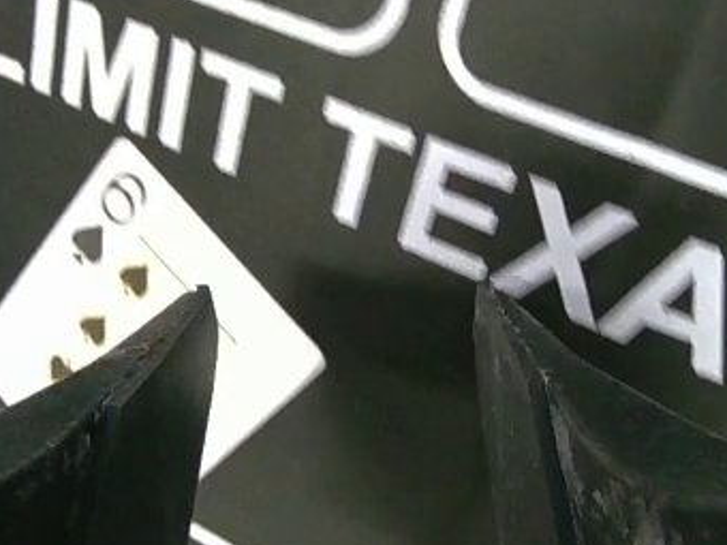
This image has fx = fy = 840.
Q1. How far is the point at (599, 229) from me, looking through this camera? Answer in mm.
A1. It's roughly 139 millimeters from the lens.

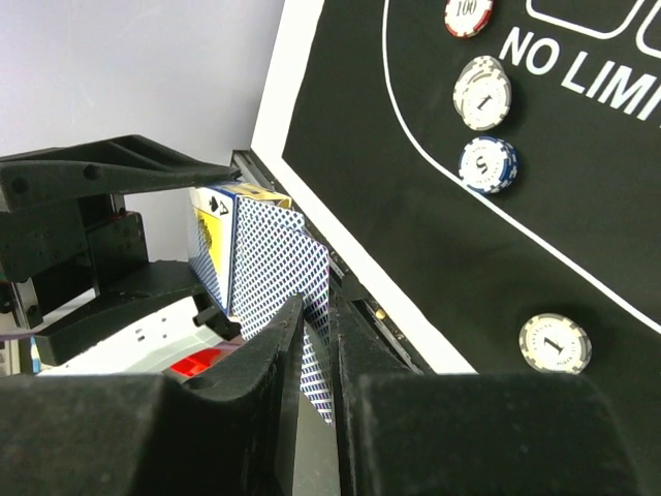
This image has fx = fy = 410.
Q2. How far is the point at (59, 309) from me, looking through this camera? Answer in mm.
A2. It's roughly 244 millimeters from the lens.

